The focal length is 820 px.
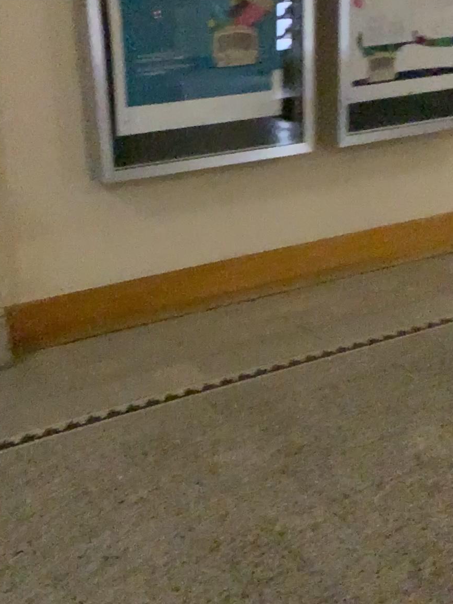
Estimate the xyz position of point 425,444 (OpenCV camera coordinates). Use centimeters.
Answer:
(66, 47, 280)

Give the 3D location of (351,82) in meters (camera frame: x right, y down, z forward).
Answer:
(0.62, -1.09, 4.06)

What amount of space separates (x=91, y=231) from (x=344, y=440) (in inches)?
59.8

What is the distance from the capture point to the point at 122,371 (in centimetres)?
342

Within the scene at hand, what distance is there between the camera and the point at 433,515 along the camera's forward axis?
245cm

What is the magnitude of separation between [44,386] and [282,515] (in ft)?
4.13

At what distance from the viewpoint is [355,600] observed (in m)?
2.13

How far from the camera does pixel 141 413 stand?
3.07m

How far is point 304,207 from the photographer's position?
13.8ft

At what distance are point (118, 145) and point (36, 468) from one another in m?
1.48

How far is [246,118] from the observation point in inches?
150

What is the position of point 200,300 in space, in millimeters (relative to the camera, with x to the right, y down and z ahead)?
(-130, -6, 4019)

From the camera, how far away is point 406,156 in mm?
4453

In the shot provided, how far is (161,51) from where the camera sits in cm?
350

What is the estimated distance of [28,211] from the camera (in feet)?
11.4

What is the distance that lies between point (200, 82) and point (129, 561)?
7.14 feet
